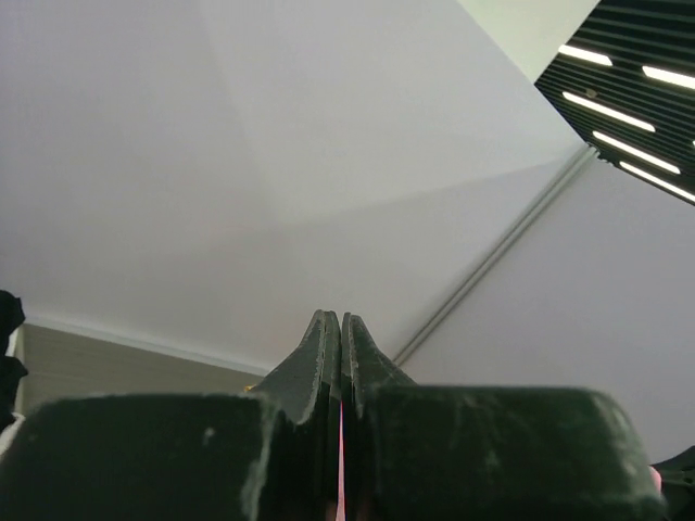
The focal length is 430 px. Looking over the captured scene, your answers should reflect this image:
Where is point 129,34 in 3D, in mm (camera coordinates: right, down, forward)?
(-328, -343, 631)

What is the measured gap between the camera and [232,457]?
31mm

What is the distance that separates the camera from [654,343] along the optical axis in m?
0.827

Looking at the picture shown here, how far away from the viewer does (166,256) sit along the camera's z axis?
34.02 inches

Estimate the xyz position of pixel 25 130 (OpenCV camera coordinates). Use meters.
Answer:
(-0.504, -0.206, 0.658)

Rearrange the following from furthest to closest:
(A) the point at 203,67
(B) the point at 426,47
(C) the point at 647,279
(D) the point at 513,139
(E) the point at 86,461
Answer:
(D) the point at 513,139 → (C) the point at 647,279 → (B) the point at 426,47 → (A) the point at 203,67 → (E) the point at 86,461

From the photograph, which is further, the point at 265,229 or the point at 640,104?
the point at 640,104

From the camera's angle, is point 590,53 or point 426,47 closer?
point 426,47

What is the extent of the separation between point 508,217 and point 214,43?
32.20 inches

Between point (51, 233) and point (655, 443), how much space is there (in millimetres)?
1160

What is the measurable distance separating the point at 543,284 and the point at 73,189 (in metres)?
1.015

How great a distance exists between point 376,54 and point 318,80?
0.116 m

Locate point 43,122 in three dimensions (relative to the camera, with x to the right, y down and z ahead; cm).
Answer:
(-47.6, -22.0, 65.9)

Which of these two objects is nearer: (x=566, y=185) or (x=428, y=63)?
(x=428, y=63)

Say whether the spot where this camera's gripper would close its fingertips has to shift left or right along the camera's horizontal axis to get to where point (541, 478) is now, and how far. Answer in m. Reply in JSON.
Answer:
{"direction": "right", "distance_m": 0.017}

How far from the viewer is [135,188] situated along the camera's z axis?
76.5 cm

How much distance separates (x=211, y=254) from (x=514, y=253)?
0.765 meters

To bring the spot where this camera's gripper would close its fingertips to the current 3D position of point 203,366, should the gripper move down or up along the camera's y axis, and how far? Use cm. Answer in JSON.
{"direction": "down", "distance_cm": 22.2}

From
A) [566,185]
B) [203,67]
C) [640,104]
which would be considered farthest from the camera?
[640,104]

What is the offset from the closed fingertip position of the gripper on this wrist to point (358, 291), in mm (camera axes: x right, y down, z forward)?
(30, 55, 953)

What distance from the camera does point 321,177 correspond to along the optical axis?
87.8 cm

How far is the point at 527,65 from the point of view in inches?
45.62

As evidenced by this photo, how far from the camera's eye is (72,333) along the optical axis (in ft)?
2.757

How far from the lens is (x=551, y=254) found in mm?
1050

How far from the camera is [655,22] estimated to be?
2.172m

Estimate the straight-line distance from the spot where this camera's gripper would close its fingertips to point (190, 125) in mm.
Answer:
694

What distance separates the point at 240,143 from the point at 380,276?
49.1 centimetres
